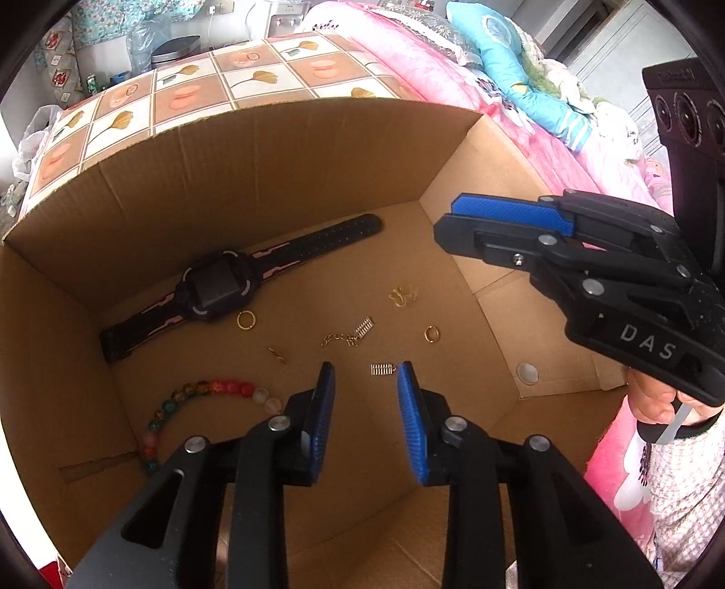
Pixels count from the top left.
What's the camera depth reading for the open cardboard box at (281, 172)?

13.2 cm

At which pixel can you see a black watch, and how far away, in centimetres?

(218, 290), 15.6 cm

